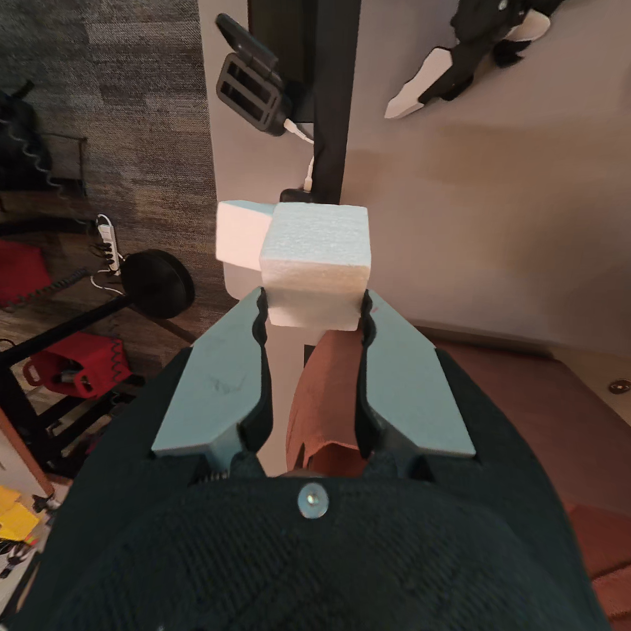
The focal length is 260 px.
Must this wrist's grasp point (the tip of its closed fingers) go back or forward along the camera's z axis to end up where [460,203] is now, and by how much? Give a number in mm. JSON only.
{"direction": "forward", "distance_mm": 201}

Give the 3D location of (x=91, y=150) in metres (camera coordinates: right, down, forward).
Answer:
(-1.035, -0.760, 1.221)

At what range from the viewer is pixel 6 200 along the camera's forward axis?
1430 mm

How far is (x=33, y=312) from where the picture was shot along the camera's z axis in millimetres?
1773

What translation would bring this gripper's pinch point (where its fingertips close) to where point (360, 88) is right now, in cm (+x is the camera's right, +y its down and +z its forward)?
(5.5, -26.2, 17.1)

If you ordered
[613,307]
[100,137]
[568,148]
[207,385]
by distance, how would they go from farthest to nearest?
[100,137]
[613,307]
[568,148]
[207,385]

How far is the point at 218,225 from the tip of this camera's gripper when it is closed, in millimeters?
118

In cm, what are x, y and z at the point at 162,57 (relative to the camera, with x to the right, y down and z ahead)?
(-58.6, -98.8, 101.2)

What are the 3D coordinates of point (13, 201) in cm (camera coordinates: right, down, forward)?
(-161.9, -61.1, 142.0)

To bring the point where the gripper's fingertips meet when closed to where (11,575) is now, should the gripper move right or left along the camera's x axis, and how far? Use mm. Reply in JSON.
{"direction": "left", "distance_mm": 2226}

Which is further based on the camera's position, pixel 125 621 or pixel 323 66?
pixel 323 66

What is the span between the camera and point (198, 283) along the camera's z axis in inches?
55.88

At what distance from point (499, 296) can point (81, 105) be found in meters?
1.729

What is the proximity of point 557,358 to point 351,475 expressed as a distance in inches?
16.56

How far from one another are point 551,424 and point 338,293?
34.9 cm

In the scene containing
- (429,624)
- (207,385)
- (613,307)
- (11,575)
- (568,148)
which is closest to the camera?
(429,624)

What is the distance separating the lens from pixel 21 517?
1536 millimetres

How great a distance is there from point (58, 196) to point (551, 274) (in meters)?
1.993

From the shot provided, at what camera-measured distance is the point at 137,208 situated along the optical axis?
4.270 ft

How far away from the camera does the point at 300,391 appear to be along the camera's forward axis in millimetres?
465

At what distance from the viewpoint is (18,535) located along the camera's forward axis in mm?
1553

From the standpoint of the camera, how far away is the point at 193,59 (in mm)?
995

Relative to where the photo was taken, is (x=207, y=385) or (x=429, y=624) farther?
(x=207, y=385)

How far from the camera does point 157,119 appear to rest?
1.110m

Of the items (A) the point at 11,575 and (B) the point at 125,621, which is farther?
(A) the point at 11,575

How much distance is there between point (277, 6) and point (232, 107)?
122 mm
